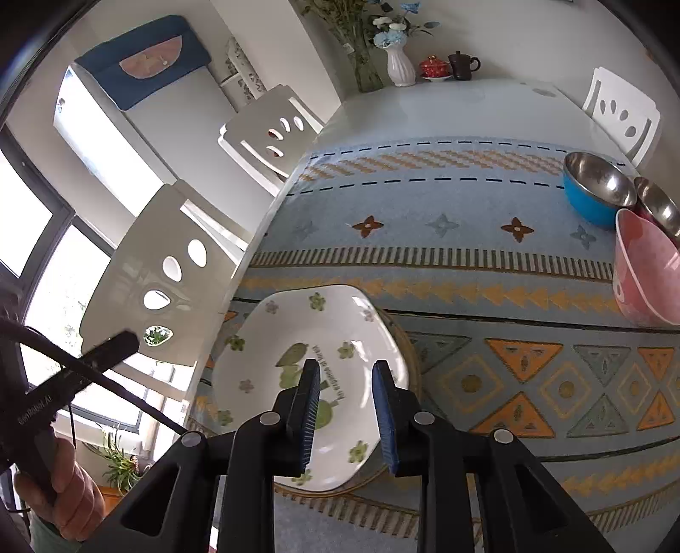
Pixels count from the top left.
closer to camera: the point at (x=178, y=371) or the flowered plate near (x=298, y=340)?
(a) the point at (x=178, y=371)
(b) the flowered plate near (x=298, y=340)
(b) the flowered plate near (x=298, y=340)
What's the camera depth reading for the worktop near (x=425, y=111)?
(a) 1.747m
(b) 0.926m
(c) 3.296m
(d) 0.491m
(d) 0.491m
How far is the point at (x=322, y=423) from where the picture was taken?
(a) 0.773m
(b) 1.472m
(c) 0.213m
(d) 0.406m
(c) 0.213m
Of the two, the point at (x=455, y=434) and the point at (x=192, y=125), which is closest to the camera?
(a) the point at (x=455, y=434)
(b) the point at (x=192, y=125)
(a) the point at (x=455, y=434)
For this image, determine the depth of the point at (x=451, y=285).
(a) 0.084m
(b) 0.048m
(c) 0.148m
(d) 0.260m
(d) 0.260m
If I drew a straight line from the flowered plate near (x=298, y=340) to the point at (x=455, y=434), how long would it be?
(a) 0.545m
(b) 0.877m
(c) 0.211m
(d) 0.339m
(c) 0.211m
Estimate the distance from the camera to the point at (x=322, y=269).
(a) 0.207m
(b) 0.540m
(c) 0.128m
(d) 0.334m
(d) 0.334m
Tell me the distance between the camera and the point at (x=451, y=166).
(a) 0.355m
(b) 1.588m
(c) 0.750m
(a) 0.355m
